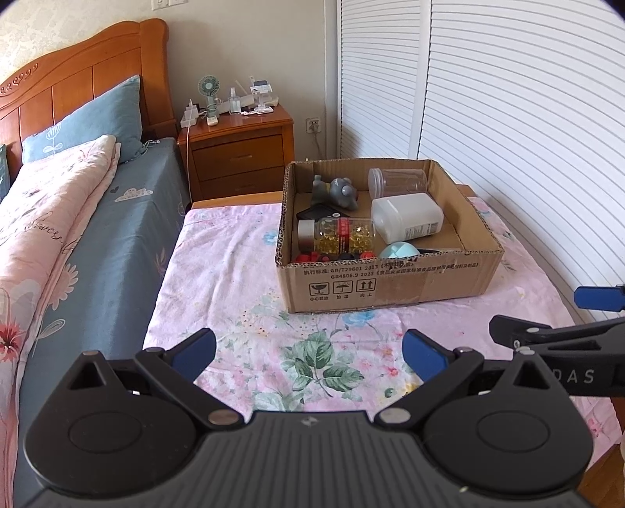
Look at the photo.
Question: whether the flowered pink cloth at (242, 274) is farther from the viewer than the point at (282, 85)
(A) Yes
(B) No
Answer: (B) No

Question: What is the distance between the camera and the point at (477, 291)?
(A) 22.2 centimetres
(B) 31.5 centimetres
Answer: (B) 31.5 centimetres

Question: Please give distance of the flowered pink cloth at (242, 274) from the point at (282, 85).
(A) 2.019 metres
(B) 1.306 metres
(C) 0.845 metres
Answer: (B) 1.306 metres

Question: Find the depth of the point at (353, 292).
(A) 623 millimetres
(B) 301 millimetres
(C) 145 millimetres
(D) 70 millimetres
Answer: (B) 301 millimetres

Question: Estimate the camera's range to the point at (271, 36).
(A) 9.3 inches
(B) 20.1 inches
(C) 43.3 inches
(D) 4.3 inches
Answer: (C) 43.3 inches

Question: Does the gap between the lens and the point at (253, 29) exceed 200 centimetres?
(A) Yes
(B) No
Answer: (B) No

